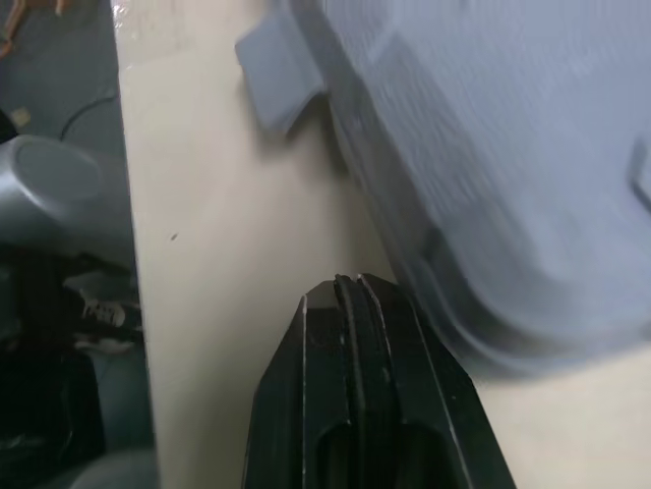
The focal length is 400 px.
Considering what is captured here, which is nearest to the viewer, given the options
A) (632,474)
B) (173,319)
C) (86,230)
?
(632,474)

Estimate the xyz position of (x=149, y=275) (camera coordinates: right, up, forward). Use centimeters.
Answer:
(-5.0, -0.9, 11.1)

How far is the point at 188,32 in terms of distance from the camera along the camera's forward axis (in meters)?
0.165

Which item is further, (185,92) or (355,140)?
(185,92)

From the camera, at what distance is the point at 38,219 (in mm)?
300

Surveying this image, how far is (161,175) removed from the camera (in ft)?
0.422

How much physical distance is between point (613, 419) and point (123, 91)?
17.8cm

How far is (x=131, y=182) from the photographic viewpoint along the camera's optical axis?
12.8 centimetres

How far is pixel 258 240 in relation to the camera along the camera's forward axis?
0.370 feet

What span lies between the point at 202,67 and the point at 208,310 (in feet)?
0.321

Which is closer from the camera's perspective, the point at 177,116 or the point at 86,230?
the point at 177,116

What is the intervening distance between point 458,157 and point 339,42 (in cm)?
3.4

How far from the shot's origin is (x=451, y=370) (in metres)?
0.063

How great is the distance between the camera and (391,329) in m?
0.067

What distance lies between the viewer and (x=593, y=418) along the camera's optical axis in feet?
0.276

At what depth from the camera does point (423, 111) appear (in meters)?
0.067

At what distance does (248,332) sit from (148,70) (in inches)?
4.55

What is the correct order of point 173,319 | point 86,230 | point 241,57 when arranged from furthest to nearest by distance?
point 86,230
point 241,57
point 173,319

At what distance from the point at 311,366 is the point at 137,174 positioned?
0.320 ft

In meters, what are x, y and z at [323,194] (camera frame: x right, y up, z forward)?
(-0.001, 0.014, 0.115)

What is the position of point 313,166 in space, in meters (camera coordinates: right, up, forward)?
(-0.004, 0.023, 0.119)

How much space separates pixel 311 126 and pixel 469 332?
8.2cm

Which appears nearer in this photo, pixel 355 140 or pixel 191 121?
pixel 355 140
